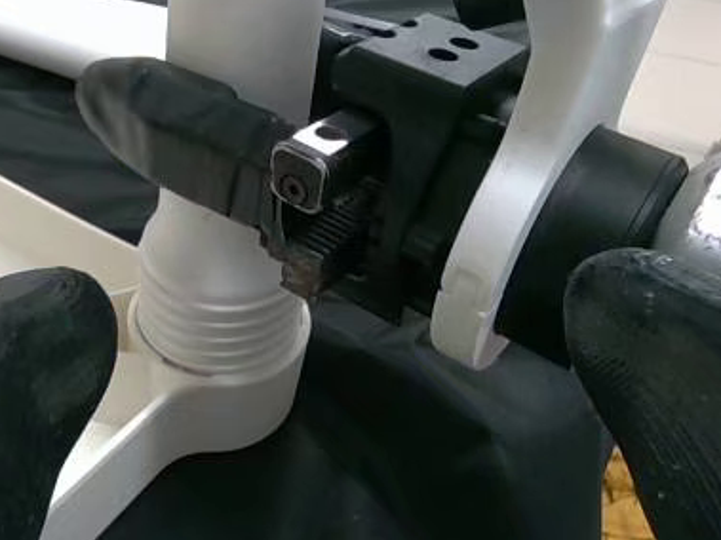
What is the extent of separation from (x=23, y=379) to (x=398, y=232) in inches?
3.91

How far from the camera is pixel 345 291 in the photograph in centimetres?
18.1

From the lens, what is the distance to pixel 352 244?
0.546 feet

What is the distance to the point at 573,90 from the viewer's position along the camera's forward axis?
14.1 centimetres

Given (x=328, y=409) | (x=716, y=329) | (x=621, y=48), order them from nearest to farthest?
(x=716, y=329) → (x=621, y=48) → (x=328, y=409)

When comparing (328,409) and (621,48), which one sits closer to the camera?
(621,48)

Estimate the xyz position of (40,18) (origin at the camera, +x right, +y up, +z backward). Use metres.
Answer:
(-0.162, 0.128, -0.371)

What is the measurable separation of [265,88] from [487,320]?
7.1 centimetres

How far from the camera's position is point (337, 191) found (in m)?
0.149

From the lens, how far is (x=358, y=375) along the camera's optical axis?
0.238 metres

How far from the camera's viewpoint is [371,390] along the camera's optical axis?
234mm

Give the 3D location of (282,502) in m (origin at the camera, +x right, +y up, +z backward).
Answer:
(-0.020, -0.060, -0.202)

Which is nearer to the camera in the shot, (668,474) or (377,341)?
(668,474)

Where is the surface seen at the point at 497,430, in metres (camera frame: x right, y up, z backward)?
(0.038, -0.046, -0.228)

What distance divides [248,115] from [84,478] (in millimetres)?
89

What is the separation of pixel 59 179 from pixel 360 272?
171mm

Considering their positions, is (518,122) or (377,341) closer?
(518,122)

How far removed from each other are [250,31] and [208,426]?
0.105 meters

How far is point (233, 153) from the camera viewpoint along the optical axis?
158 mm

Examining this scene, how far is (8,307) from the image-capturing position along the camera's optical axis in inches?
2.97

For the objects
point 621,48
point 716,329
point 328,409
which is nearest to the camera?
point 716,329

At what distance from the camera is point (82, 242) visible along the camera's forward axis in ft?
0.730
